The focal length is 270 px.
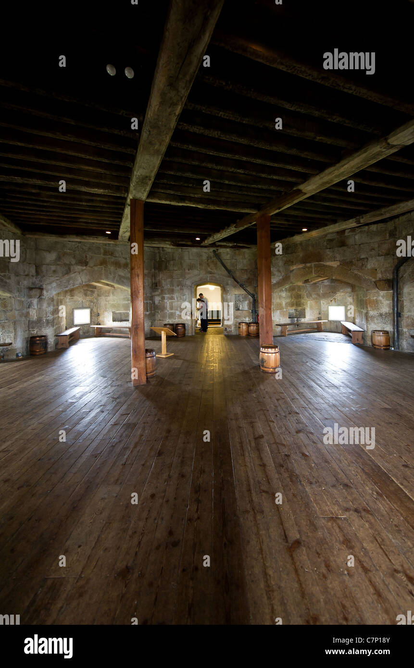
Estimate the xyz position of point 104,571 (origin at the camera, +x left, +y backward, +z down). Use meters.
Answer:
(0.52, -1.38, 1.19)

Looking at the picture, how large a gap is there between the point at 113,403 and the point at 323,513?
284 cm

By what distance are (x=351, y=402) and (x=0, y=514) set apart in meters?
3.68

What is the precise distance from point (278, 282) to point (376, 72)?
7.11 metres

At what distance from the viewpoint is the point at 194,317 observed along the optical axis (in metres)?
10.4

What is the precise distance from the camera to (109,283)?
30.5ft

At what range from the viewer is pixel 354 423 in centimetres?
296

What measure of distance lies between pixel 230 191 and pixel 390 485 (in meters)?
4.82

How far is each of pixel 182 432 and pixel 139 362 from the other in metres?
2.13

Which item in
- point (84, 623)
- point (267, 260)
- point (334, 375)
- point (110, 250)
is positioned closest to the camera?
point (84, 623)

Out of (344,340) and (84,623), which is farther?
(344,340)

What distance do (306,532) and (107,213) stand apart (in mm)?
6471

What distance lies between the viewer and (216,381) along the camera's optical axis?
4.63 m

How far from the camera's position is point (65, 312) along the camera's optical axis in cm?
981

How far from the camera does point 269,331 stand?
5.86m

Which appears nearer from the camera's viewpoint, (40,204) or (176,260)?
(40,204)

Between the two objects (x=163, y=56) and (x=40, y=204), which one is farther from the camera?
(x=40, y=204)

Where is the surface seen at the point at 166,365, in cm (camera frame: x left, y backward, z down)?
(88, -591, 69)

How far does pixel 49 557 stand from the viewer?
1468 millimetres

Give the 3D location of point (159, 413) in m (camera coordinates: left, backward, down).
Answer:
(0.58, -3.39, 0.98)

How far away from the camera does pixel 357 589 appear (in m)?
1.28

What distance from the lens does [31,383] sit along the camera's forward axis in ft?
15.4

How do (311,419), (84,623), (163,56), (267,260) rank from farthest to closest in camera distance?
(267,260)
(311,419)
(163,56)
(84,623)
